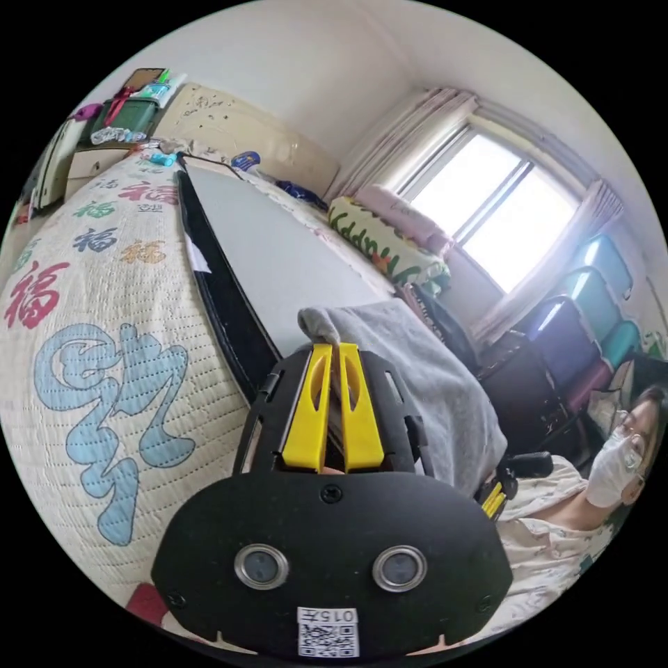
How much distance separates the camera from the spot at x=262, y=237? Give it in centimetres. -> 63.1
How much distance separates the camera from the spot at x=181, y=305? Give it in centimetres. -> 27.7
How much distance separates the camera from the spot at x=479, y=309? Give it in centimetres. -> 205.8
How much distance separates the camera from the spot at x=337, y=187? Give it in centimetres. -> 294.6
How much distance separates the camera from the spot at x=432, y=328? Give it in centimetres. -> 112.3
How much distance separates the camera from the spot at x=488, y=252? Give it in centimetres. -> 212.6
